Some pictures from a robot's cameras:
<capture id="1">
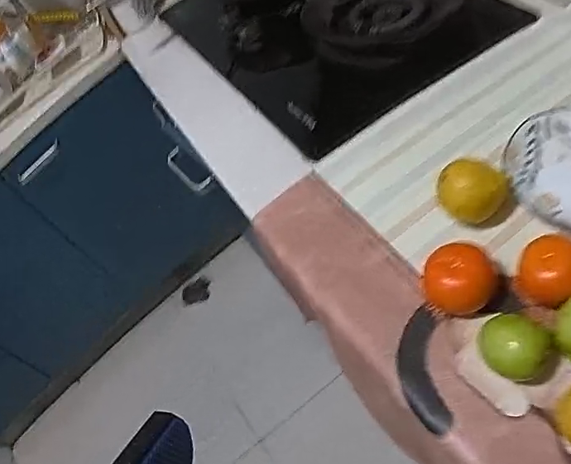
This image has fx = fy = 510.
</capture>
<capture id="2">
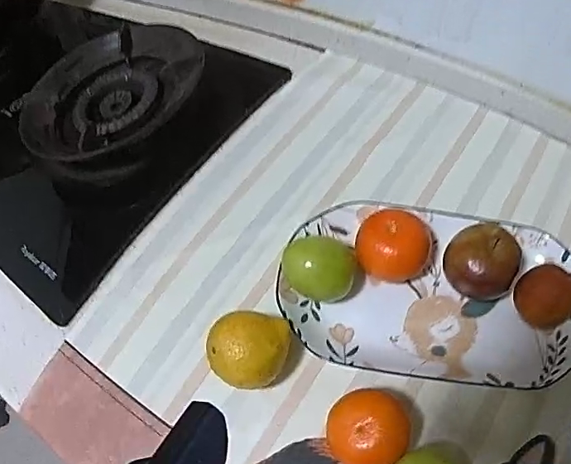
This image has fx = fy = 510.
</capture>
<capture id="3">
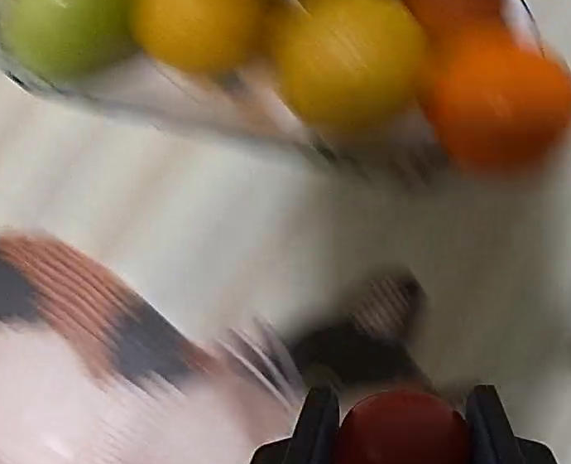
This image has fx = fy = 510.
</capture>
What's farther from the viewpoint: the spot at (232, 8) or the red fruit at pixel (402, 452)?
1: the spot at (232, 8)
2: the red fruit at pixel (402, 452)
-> 1
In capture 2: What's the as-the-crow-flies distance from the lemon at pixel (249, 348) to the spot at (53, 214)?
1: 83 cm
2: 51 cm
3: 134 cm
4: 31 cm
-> 4
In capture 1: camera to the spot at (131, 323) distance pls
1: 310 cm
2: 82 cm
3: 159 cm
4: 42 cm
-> 3
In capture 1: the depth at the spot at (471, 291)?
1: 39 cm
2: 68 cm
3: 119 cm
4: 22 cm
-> 1
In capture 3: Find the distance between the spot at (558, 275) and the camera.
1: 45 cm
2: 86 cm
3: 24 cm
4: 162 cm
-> 3
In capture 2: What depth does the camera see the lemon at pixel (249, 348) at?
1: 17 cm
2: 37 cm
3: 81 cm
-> 2
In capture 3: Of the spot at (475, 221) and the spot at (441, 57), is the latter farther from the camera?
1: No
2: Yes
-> 1
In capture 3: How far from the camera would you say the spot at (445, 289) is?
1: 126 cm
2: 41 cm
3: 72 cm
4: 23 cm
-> 4
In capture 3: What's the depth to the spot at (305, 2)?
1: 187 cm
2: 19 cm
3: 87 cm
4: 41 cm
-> 2
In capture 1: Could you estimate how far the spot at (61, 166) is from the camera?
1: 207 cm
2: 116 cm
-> 2
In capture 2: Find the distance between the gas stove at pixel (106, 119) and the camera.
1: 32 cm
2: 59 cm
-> 2
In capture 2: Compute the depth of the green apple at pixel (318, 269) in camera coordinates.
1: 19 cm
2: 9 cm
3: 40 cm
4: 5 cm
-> 3
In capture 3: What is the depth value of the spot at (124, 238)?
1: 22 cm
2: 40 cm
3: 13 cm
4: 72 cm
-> 1
